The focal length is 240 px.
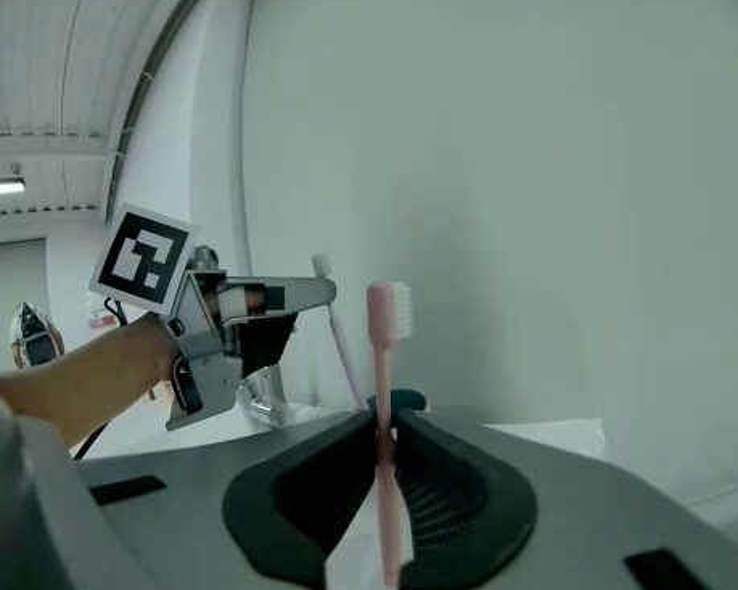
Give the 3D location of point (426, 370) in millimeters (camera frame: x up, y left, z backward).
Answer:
(-141, -106, -431)

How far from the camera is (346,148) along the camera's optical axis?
456 millimetres

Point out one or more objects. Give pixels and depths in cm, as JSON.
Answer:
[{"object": "pink plastic toothbrush", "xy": [389, 317], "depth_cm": 10.1}]

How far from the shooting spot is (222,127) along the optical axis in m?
0.616

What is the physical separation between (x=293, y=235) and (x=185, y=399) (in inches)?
18.52

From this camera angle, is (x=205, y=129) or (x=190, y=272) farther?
(x=205, y=129)

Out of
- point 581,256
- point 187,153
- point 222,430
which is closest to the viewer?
point 581,256

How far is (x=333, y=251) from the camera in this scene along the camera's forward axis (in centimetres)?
50.9

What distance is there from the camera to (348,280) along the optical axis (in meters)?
0.499

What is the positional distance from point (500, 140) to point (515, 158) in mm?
38

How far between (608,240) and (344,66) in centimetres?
62.4

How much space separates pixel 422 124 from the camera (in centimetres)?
36.8

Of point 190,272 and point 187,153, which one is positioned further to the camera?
point 187,153

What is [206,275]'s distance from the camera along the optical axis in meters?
0.160

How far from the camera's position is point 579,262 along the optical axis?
0.277 m

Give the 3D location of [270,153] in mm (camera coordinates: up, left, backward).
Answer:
(381, 271, -584)

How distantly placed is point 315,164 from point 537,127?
44.3cm

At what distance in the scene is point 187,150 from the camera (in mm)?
539
